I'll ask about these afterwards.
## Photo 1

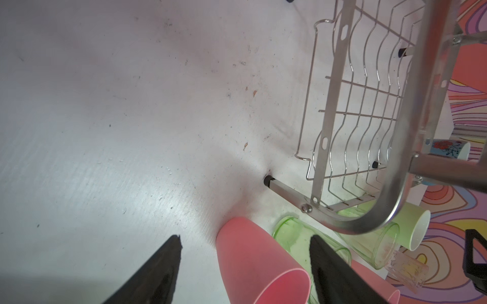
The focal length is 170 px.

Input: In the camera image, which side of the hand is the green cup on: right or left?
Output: right
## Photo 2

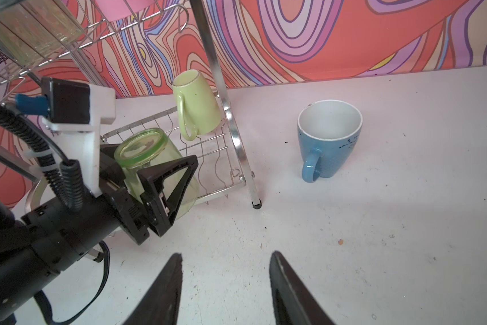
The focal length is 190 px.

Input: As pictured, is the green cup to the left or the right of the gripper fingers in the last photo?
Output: left
